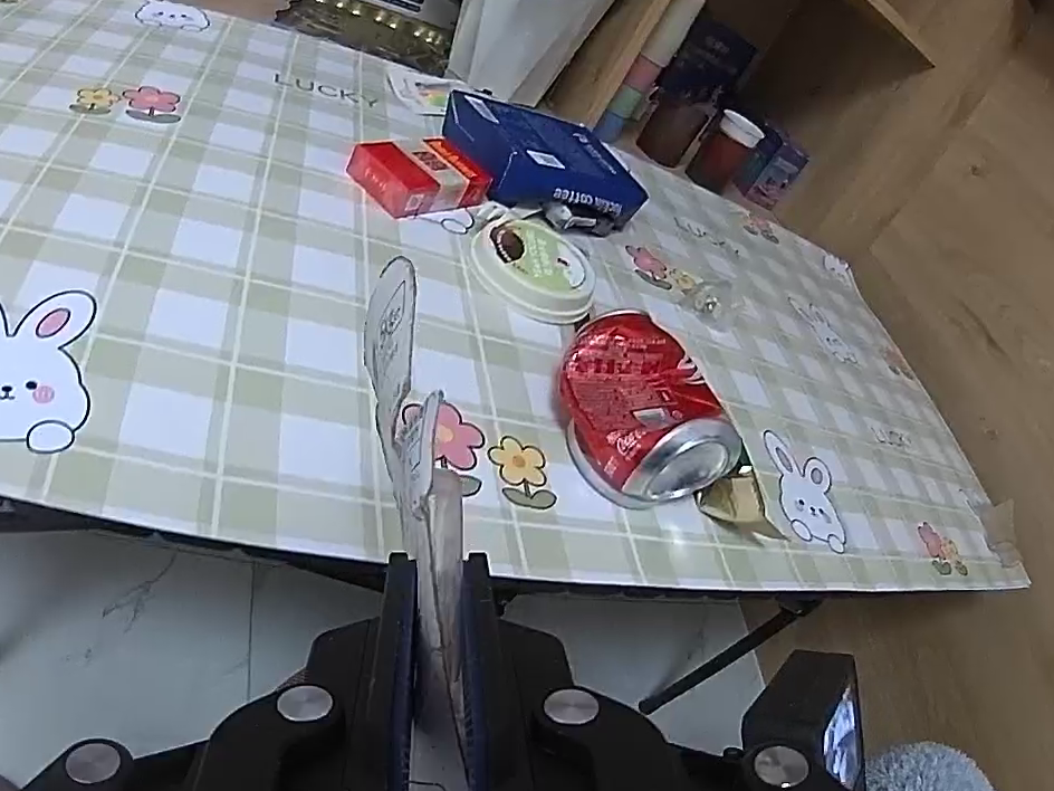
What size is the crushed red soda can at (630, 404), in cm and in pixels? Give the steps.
Actual size ~ 10.4 cm
Opposite edges: (583, 325), (686, 496)
Size in pixels = sqrt((686 - 583)**2 + (496 - 325)**2) = 200 px
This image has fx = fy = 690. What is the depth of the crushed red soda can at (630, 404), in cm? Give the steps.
Distance = focal length * actual size / size in pixels = 690 * 10.4 / 200 = 35.9 cm
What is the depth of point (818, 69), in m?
0.889
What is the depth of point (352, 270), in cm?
37.7
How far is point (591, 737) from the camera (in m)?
0.071
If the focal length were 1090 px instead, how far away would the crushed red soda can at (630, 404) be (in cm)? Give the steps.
Distance = focal length * actual size / size in pixels = 1090 * 10.4 / 200 = 56.7 cm
